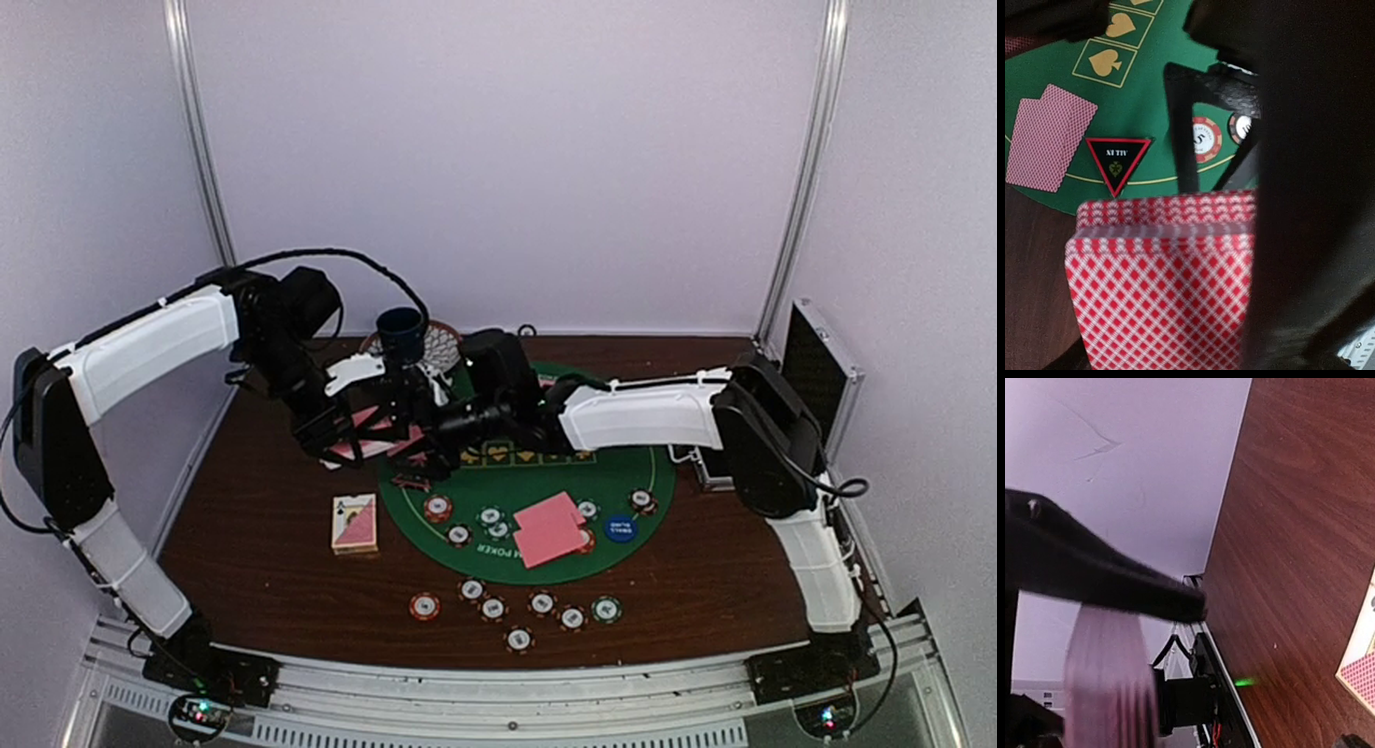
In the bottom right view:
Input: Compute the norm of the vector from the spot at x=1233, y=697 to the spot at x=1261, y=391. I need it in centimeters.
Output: About 35.9 cm, straight-line.
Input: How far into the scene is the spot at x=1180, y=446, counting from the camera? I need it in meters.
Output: It's roughly 0.466 m from the lens.
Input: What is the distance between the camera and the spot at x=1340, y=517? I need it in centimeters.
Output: I'd say 25.8 cm.
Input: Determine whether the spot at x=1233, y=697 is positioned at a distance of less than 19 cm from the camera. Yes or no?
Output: No
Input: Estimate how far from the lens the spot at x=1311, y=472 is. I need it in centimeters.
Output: 29.2 cm from the camera.
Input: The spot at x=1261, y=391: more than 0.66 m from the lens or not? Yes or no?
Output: No
